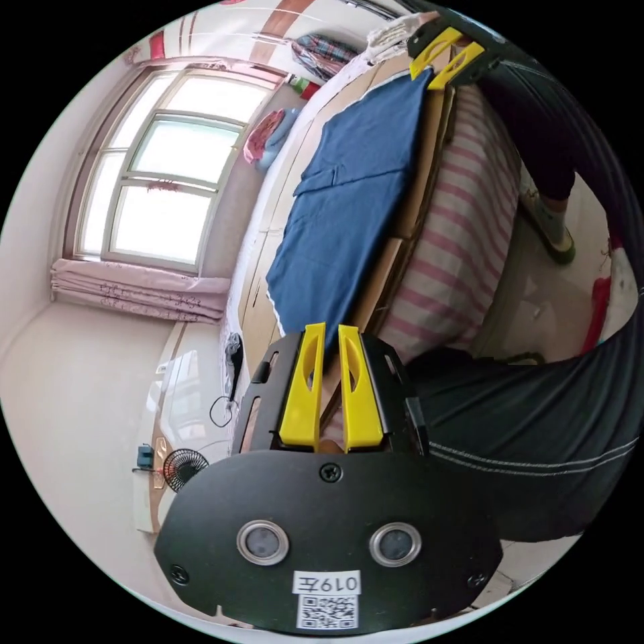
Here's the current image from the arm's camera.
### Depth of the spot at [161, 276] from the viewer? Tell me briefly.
Around 234.3 centimeters.

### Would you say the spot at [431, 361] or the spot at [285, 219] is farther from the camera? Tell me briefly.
the spot at [285, 219]

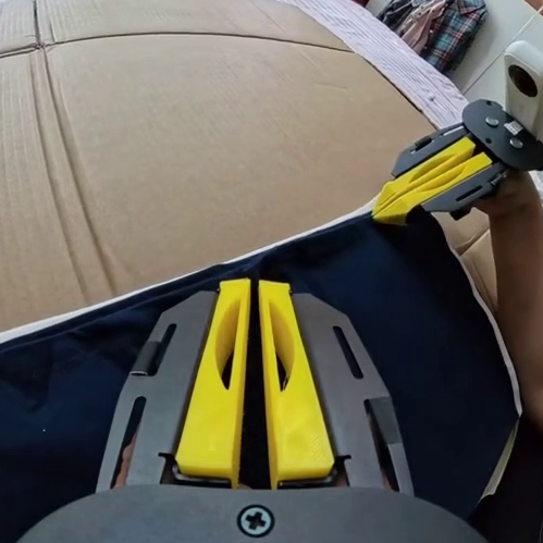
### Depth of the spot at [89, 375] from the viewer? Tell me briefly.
Around 20.8 centimeters.

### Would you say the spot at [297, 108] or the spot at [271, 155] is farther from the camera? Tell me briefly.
the spot at [297, 108]

